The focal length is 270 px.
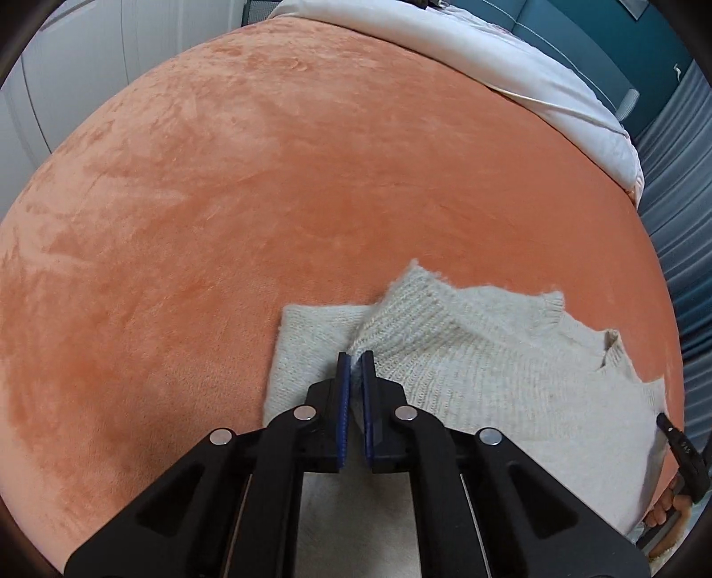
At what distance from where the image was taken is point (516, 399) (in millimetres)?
156

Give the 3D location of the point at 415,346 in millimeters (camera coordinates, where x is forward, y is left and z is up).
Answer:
(150, -34, -31)

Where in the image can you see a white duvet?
(512, 67)

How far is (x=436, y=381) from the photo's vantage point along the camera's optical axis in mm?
146

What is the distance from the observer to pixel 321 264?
0.518 ft

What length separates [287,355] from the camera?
12.7cm

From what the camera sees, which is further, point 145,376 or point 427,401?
point 427,401

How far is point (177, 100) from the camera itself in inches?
7.58

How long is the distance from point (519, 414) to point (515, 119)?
2.055 ft

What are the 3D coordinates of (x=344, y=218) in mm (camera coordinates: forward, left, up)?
(177, 7, 47)

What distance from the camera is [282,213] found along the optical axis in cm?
16.5

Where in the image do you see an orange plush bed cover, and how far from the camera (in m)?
(267, 200), 0.165 m

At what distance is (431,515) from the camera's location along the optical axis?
0.139 ft

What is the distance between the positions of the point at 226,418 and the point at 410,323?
10.9 centimetres

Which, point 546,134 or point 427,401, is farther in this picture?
point 546,134

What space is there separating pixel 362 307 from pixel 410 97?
34.6 centimetres

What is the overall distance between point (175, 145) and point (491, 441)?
26.7 centimetres

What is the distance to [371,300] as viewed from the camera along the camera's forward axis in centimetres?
15.6

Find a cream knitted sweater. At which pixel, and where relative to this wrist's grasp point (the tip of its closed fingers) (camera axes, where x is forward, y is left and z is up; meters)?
[490,369], offset (0.029, -0.089, -0.017)

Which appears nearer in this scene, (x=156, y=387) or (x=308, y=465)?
(x=308, y=465)
